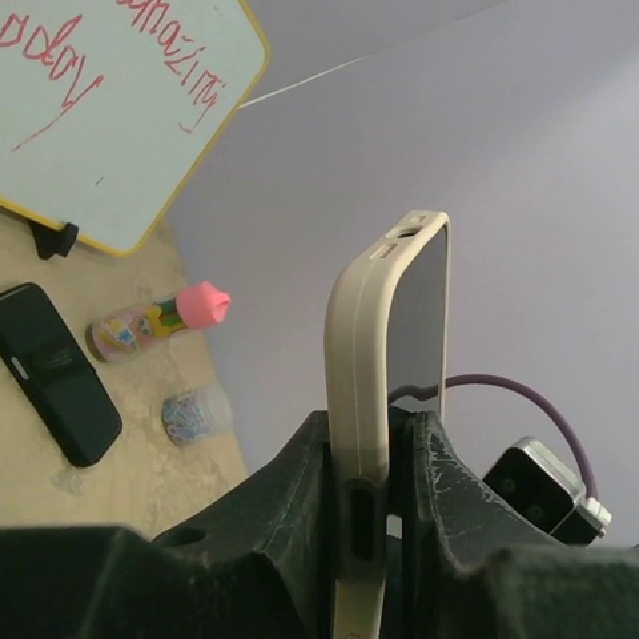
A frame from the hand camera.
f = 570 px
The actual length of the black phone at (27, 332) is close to fifteen centimetres.
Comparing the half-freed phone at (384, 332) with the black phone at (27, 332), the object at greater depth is the black phone.
